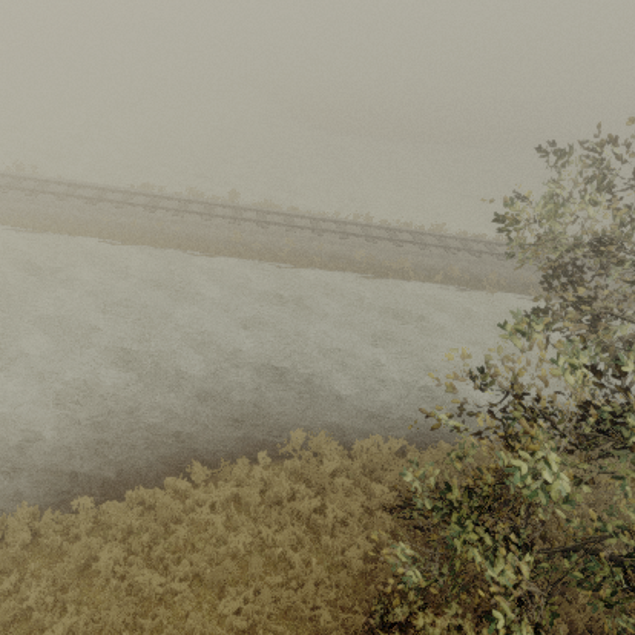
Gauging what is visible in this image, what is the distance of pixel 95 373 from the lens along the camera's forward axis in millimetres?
14571

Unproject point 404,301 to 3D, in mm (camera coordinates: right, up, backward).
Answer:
(3851, 740, -22707)

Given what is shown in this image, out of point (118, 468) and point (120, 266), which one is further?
point (120, 266)

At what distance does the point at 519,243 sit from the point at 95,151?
31.6 meters

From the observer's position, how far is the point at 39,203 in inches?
883

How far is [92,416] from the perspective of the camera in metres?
13.1

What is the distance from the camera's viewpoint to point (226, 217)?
24.6 meters

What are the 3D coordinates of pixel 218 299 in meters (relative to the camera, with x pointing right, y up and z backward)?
(-4.05, 0.72, -19.61)

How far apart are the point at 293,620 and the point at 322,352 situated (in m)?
9.52

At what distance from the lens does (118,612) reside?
28.3 feet

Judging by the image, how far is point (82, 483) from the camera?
11194 mm

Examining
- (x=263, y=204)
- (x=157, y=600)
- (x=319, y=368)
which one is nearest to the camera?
(x=157, y=600)

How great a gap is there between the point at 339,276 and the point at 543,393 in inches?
389

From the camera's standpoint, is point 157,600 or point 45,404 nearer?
point 157,600

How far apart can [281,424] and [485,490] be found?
8456 millimetres

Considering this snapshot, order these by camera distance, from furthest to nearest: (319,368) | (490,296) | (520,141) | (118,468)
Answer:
(520,141), (490,296), (319,368), (118,468)

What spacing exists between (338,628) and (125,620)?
13.4 ft

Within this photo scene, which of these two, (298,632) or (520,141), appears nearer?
(298,632)

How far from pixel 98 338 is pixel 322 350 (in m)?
7.84
